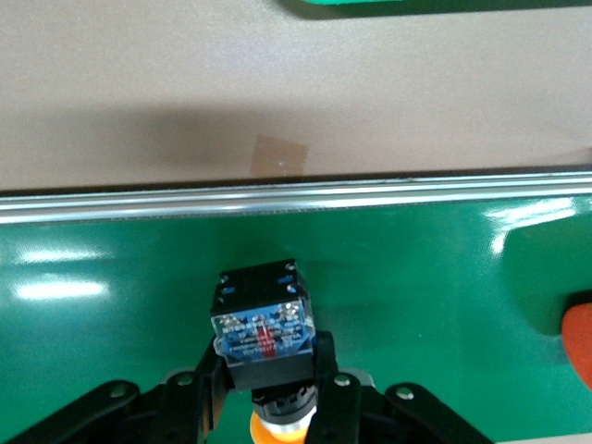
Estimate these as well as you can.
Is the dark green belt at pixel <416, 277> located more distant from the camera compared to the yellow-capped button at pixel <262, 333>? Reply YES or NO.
YES

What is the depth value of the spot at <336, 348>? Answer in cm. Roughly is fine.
About 21cm

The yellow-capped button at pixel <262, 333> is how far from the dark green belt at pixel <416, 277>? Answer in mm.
About 105mm

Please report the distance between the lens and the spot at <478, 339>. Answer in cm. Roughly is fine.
About 22cm

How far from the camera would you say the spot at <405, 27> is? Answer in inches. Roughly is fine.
About 7in

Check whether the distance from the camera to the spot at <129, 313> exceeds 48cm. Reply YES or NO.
NO

